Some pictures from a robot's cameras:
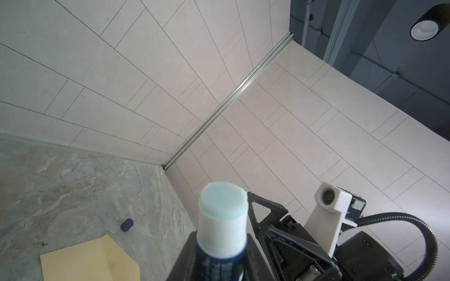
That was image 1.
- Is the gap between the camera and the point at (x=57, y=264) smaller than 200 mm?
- No
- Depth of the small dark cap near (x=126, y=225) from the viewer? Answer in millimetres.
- 458 mm
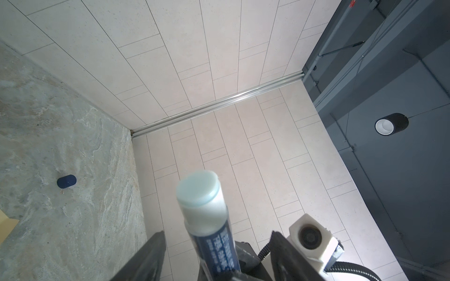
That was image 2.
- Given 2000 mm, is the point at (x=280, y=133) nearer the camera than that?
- Yes
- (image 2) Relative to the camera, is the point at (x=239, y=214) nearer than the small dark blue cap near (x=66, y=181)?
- No
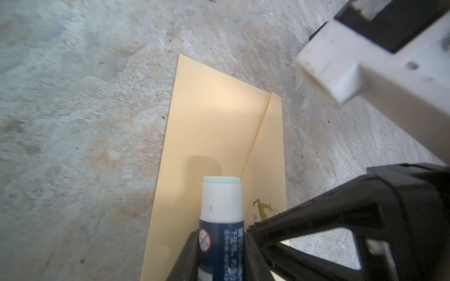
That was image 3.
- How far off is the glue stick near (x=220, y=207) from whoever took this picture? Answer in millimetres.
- 79 mm
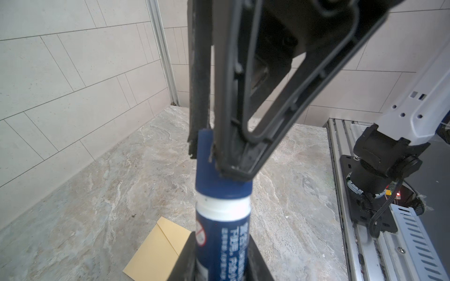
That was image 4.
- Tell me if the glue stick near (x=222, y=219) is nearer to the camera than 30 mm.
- No
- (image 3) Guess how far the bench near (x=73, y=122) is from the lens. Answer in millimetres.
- 88 mm
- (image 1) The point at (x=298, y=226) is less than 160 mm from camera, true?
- No
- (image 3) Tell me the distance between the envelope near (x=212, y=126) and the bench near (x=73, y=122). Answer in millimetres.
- 85 mm
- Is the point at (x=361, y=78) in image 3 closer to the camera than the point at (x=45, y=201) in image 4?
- Yes
